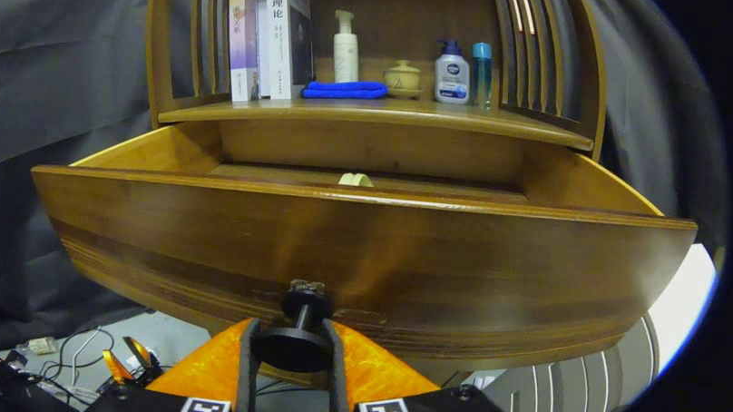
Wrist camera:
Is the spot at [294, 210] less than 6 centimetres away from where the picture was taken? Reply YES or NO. NO
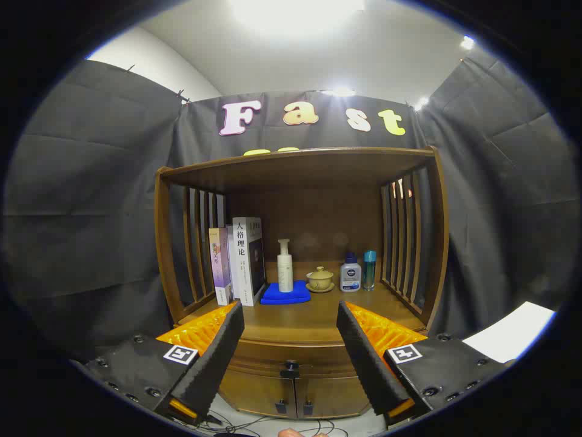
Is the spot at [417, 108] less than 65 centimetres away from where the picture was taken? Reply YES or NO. NO
